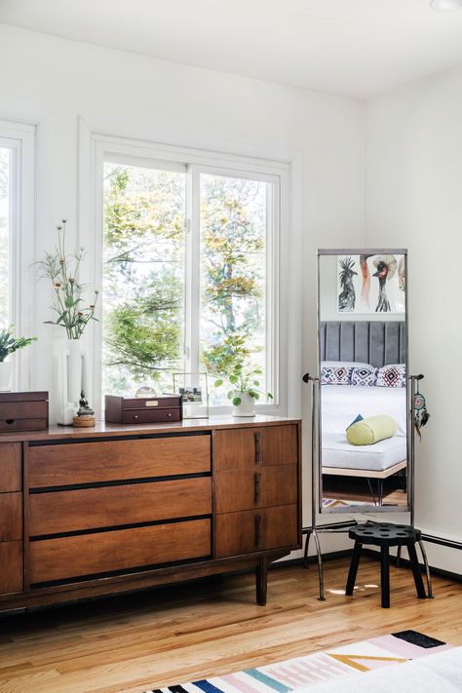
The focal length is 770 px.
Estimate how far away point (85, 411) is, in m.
3.391
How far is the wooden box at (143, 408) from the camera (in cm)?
352.9
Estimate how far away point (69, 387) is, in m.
3.475
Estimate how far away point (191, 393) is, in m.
4.039
